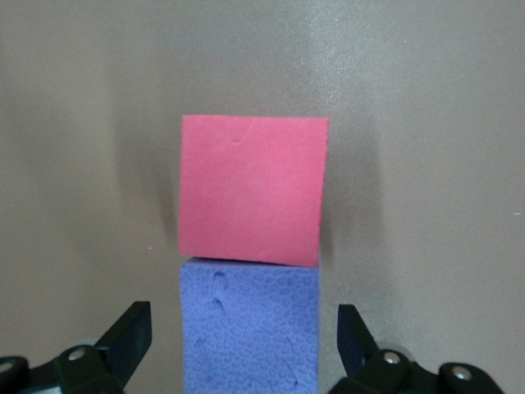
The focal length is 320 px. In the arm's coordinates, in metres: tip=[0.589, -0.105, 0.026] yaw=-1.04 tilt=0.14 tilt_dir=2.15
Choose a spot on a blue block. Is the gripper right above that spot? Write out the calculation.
Blue block: at (250, 313)
Where the gripper would land: (245, 320)
Error right in the picture ≈ 0.009 m
Error up in the picture ≈ 0.018 m
Picture right, in the arm's axes = (cos(yaw), sin(yaw)) = (cos(-1.04), sin(-1.04)) = (0.506, -0.862)
Picture up, in the arm's axes = (-sin(yaw), cos(yaw)) = (0.862, 0.506)
Move = error right × picture right + error up × picture up = 0.009 × (0.506, -0.862) + 0.018 × (0.862, 0.506) = (0.020, 0.001) m
New position = tip + move = (0.589, -0.105) + (0.020, 0.001) = (0.609, -0.104) m
Length of the move = √(0.020² + 0.001²) = 0.02002 m
Lined up (within 0.02 m)? 0.02002 ≥ 0.02, so no
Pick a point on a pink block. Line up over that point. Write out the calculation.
Pink block: at (252, 171)
Where the gripper would land: (245, 320)
Error right in the picture ≈ 0.011 m
Error up in the picture ≈ 0.077 m
Picture right, in the arm's axes = (cos(yaw), sin(yaw)) = (cos(-1.04), sin(-1.04)) = (0.506, -0.862)
Picture up, in the arm's axes = (-sin(yaw), cos(yaw)) = (0.862, 0.506)
Move = error right × picture right + error up × picture up = 0.011 × (0.506, -0.862) + 0.077 × (0.862, 0.506) = (0.072, 0.029) m
New position = tip + move = (0.589, -0.105) + (0.072, 0.029) = (0.661, -0.076) m
Length of the move = √(0.072² + 0.029²) = 0.078 m
Lined up to begin with (within 0.02 m)? 0.078 ≥ 0.02, so no
